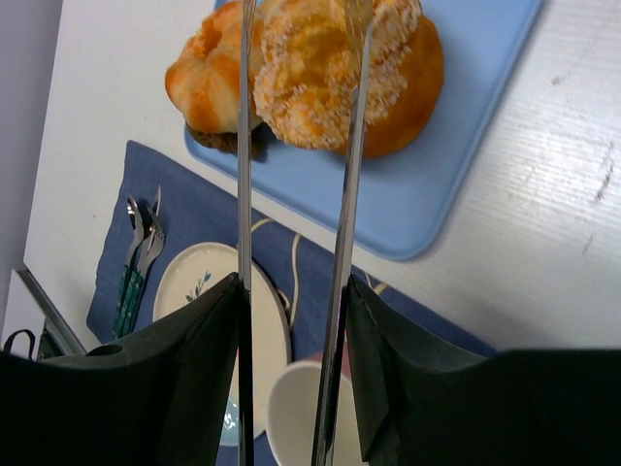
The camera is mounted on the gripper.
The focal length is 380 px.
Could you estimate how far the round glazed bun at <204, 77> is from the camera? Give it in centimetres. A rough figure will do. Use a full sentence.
The z-distance from the camera to the round glazed bun at <204, 77> is 29 cm.
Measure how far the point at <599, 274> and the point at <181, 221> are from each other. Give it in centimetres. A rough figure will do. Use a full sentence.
Taking depth into account, the point at <599, 274> and the point at <181, 221> are 39 cm apart.
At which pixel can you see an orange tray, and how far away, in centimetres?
This image doesn't seem to have an orange tray in it.
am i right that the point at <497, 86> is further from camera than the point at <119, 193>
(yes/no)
no
